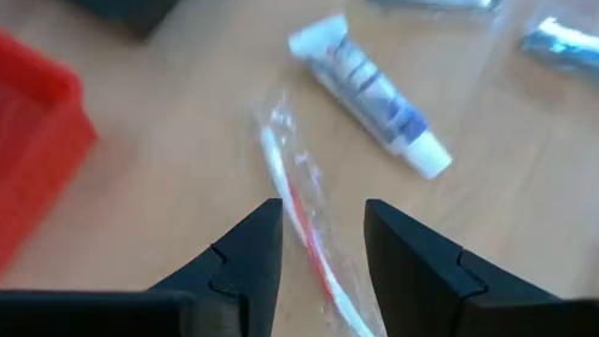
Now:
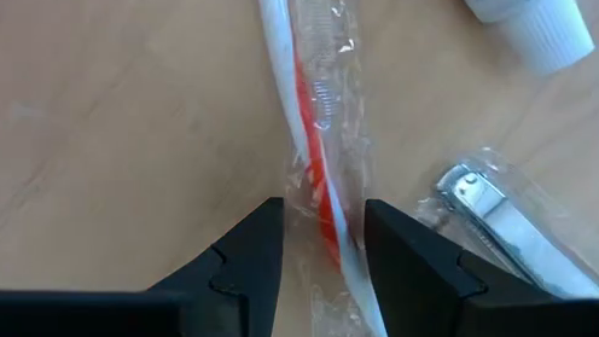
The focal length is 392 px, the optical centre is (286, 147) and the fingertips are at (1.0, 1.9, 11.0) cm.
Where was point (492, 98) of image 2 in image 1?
[408, 196]
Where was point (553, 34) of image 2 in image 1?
[428, 158]
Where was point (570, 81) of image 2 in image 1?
[449, 183]
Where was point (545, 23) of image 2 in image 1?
[422, 153]
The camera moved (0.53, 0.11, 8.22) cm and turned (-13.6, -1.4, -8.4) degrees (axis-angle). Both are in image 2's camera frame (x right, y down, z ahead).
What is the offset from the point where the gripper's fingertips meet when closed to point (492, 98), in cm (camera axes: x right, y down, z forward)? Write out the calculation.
In image 1: (408, 196)
Lens distortion: small
Without the rotation = (408, 196) rotated by (13.6, 1.4, 8.4) degrees = (416, 121)
Disparity in x = 416 - 492 = -76 px
Pixels from centre = 416 - 286 = 130 px
Depth = (focal length * move right - pixels from centre * move ahead) / disparity = (392 * 0.53 - 130 * 8.22) / (-76) = (207.76 - 1068.6) / (-76) = -860.84 / (-76) = 11.3 cm
Right of the camera = (x - centre x) * depth / focal length = (492 - 286) * 11.3 / 392 = 5.9 cm
Down from the camera = (y - centre y) * depth / focal length = (98 - 147) * 11.3 / 392 = -1.4 cm
Offset = (right, down, depth) - fingertips = (5.9, -1.4, 11.3) - (1.0, 1.9, 11.0) = (4.9, -3.3, 0.3) cm
Between the fingers? no
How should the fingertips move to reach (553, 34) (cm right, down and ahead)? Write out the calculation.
In image 1: (428, 158)
Lens distortion: small
Without the rotation = (428, 158) rotated by (13.6, 1.4, 8.4) degrees = (445, 86)
Disparity in x = 445 - 553 = -108 px
Pixels from centre = 445 - 286 = 159 px
Depth = (focal length * move right - pixels from centre * move ahead) / disparity = (392 * 0.53 - 159 * 8.22) / (-108) = (207.76 - 1306.98) / (-108) = -1099.22 / (-108) = 10.2 cm
Right of the camera = (x - centre x) * depth / focal length = (553 - 286) * 10.2 / 392 = 6.9 cm
Down from the camera = (y - centre y) * depth / focal length = (34 - 147) * 10.2 / 392 = -2.9 cm
Offset = (right, down, depth) - fingertips = (6.9, -2.9, 10.2) - (1.0, 1.9, 11.0) = (5.9, -4.8, -0.8) cm
Between the fingers? no
